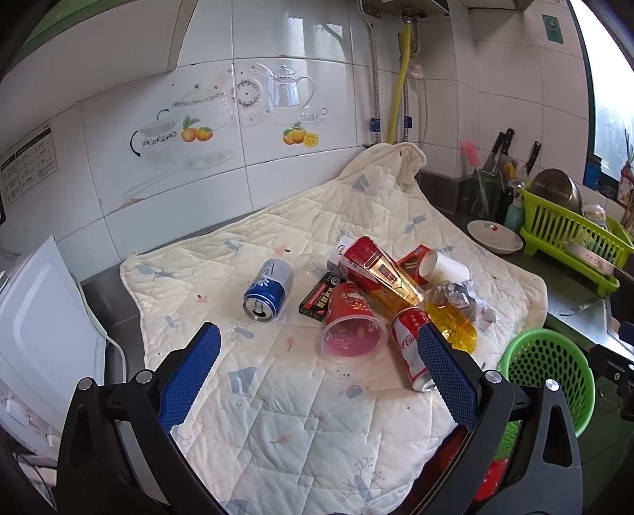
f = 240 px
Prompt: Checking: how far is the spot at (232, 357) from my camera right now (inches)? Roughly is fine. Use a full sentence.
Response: In camera coordinates, the spot at (232, 357) has a depth of 13 in.

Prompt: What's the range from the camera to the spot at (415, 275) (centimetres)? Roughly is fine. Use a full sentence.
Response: The estimated depth of the spot at (415, 275) from the camera is 43 cm.

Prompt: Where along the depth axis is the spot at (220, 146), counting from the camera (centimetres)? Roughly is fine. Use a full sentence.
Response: The range from the camera to the spot at (220, 146) is 44 cm.

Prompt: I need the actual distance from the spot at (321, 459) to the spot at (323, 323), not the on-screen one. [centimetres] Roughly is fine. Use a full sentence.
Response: As the crow flies, the spot at (321, 459) to the spot at (323, 323) is 22 cm.

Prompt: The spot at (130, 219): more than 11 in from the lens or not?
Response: Yes

